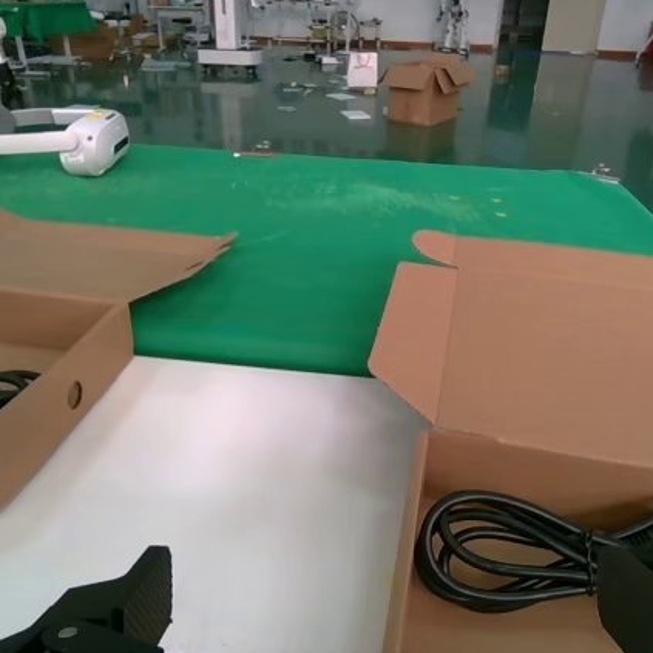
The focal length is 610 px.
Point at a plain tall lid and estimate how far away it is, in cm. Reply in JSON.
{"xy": [621, 358], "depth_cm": 39.2}
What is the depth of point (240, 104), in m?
4.113
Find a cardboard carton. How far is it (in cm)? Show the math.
Position in the image: (426, 85)
Edges: (429, 56), (429, 124)
Span in pixels = 124 − 56 = 68 px
True span ≈ 37.9 cm
Distance = focal length × true span ÷ span in pixels = 610 × 37.9 ÷ 68 = 340.0 cm
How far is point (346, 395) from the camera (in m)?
0.457
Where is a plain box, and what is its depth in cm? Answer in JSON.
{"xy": [604, 386], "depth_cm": 37.1}
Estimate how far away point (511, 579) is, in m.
0.310
